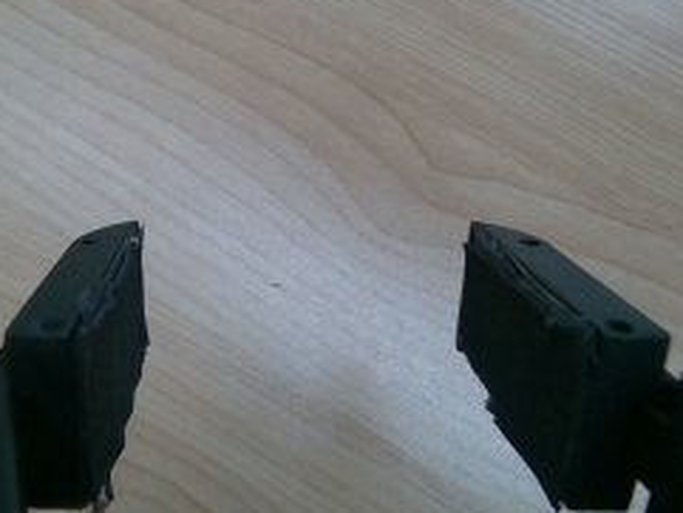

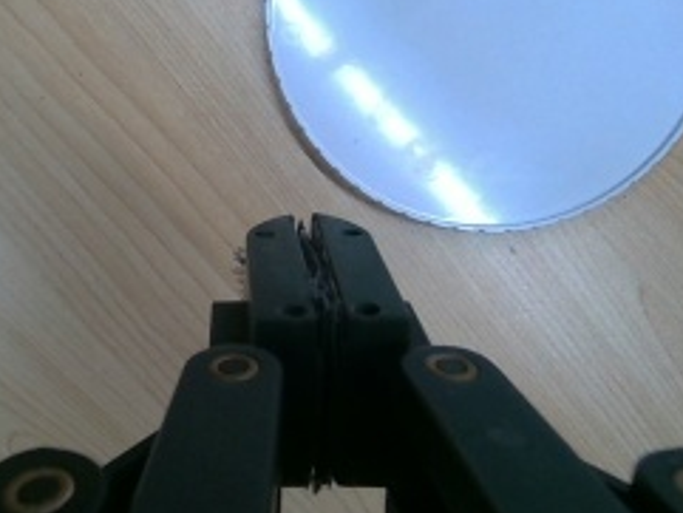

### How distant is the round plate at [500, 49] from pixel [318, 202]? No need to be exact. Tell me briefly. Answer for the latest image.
Roughly 9 centimetres in a straight line.

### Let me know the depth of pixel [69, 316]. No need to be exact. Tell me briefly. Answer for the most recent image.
That's 24 centimetres.

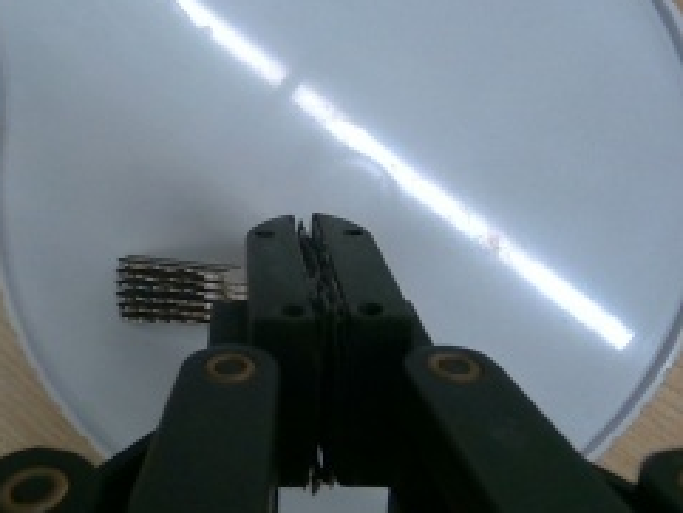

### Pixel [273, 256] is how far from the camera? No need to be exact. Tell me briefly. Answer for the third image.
Estimated at 10 centimetres.

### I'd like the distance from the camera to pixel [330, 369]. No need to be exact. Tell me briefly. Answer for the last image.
Roughly 8 centimetres.

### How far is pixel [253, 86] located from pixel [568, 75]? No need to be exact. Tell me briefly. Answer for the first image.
That's roughly 9 centimetres.

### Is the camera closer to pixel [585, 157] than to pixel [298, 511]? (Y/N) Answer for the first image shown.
N

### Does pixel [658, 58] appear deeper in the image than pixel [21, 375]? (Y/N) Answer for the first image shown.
Y

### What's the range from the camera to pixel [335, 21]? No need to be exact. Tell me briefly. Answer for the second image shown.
About 23 centimetres.

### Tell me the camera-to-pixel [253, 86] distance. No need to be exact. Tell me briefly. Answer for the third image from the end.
The depth is 18 centimetres.

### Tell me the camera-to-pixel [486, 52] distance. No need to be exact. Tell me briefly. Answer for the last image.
It's 15 centimetres away.

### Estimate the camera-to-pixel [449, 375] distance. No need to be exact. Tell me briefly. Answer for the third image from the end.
Roughly 16 centimetres from the viewpoint.

